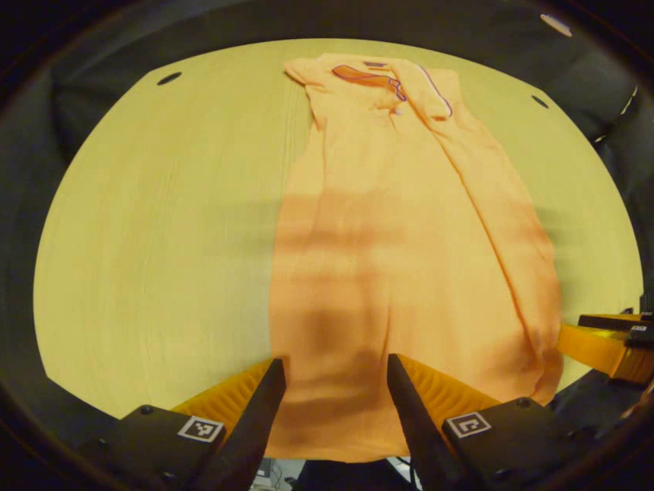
Please tell me the depth of pixel column 420, row 130 as seen from the camera. [cm]
Around 23.8 cm.
How far off is pixel column 251, row 76 from whoever took this picture (cm)?
Around 31.7 cm.
In this image, is pixel column 337, row 243 over 10 cm away from the camera? Reply YES or NO.
YES.
Between pixel column 200, row 377 and pixel column 357, row 154, which is further from where the shot was taken?
Pixel column 357, row 154.
What's the as-the-crow-flies distance from pixel column 187, row 124 to pixel column 420, row 130 (cm)?
Around 29.0 cm.
